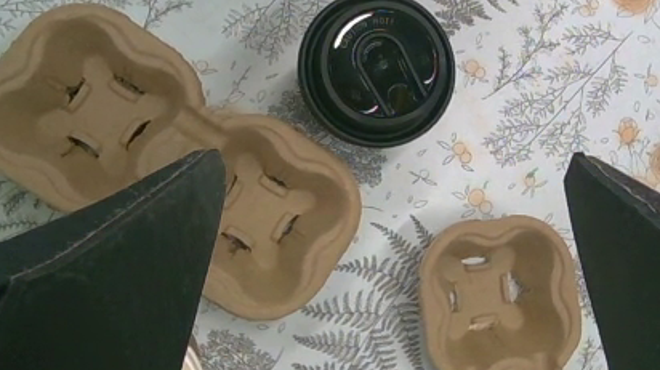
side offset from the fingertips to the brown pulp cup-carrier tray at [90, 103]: left 18.7 cm
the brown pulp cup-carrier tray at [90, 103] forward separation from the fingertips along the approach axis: 15.3 cm
